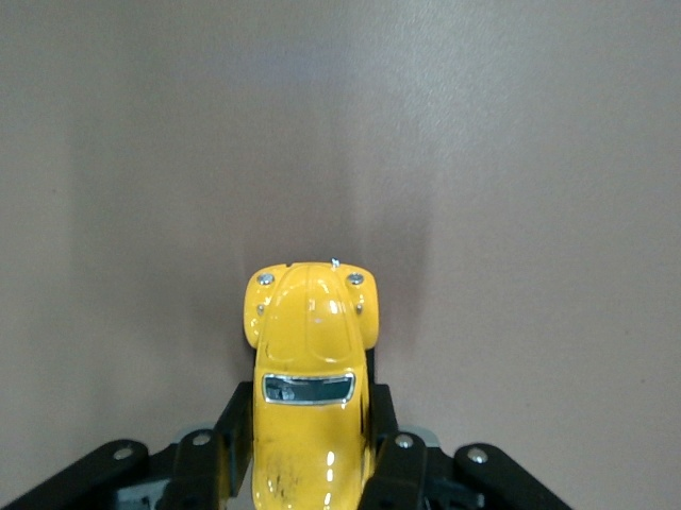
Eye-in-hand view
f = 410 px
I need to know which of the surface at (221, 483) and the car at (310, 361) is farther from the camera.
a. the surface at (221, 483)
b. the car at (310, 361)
b
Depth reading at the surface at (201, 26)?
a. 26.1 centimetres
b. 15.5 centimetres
b
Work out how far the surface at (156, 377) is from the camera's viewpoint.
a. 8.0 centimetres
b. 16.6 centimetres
b
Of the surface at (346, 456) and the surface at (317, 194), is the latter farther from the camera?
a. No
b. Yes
b
